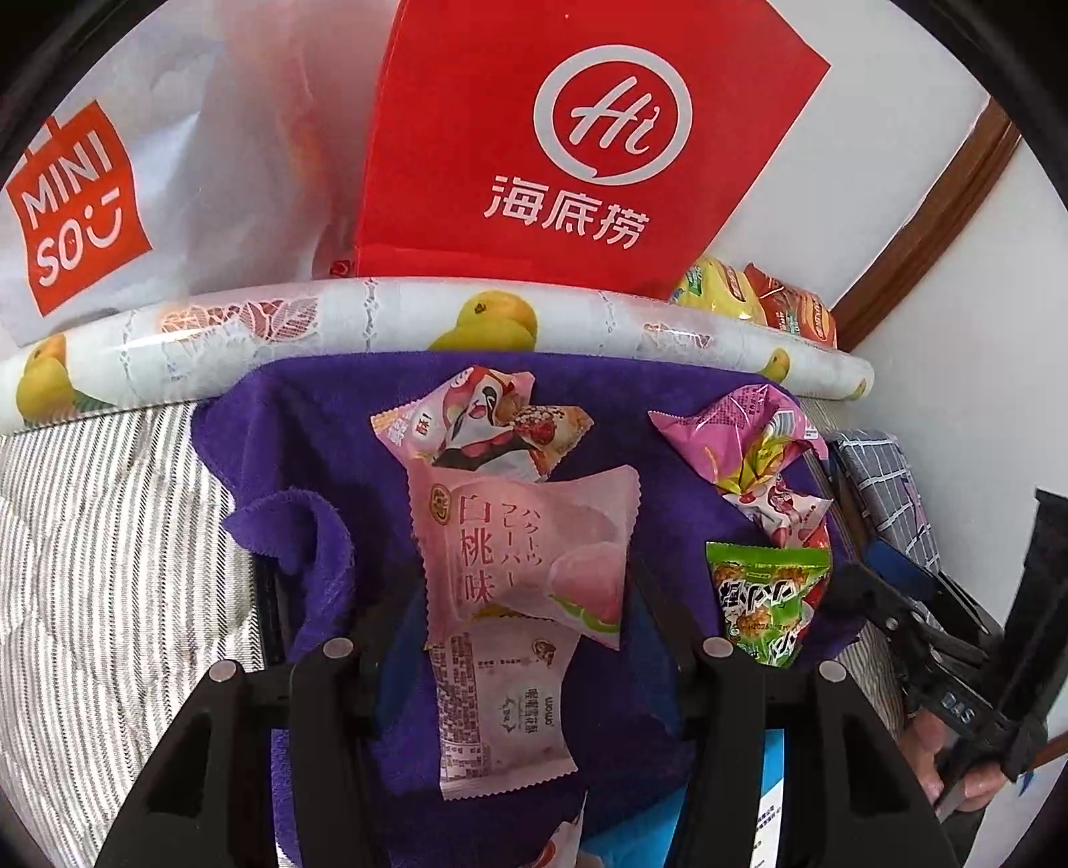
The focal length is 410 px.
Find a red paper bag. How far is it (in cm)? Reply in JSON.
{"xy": [573, 143], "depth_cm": 15.6}
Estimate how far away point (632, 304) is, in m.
0.217
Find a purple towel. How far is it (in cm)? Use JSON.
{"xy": [339, 531], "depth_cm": 13.1}
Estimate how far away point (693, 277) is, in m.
0.300
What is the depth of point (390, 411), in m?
0.181
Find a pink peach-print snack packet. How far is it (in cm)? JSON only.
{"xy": [543, 549], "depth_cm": 11.1}
